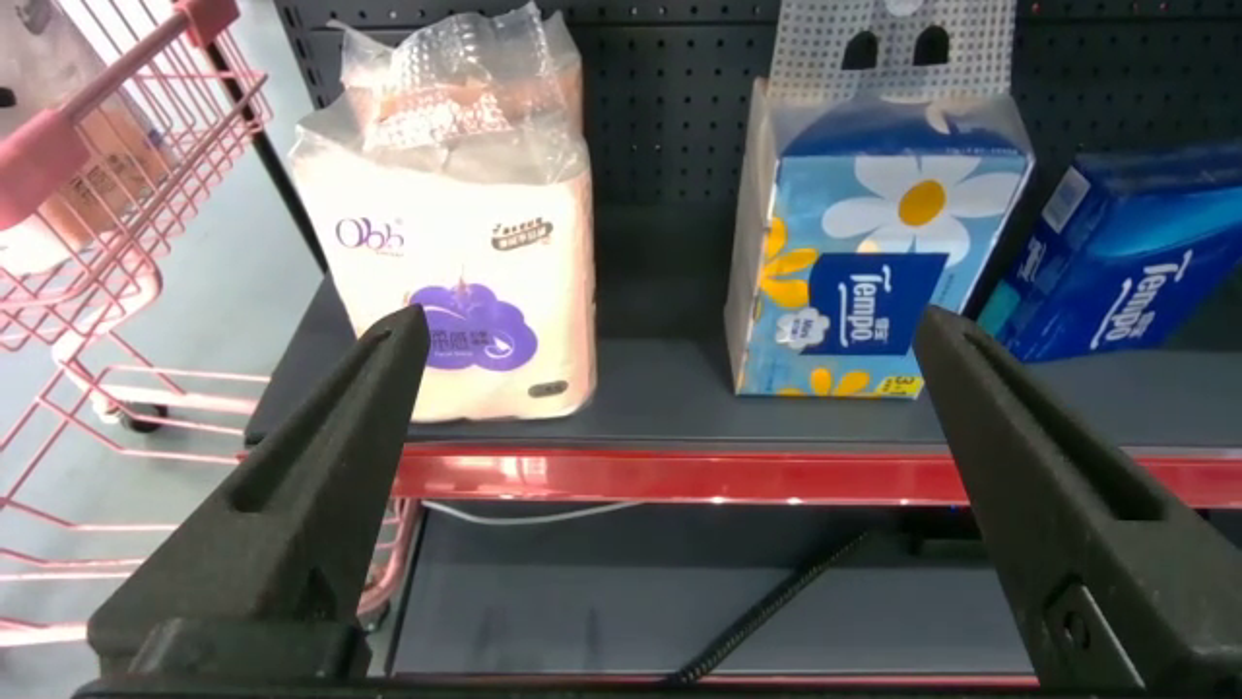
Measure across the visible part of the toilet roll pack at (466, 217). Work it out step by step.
Actual span ≈ 14.9 cm
Opposite edges: (316, 231), (588, 206)
Apparent span = √((588 - 316)² + (231 - 206)²) = 273 px
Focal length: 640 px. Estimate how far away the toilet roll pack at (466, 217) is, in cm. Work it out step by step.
Depth = focal length · actual span / apparent span = 640 · 14.9 / 273 = 34.9 cm
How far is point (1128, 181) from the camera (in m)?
0.38
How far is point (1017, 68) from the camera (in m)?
0.51
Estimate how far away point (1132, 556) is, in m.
0.07
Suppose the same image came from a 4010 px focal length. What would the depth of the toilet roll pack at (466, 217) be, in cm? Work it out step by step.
Depth = focal length · actual span / apparent span = 4010 · 14.9 / 273 = 218.9 cm
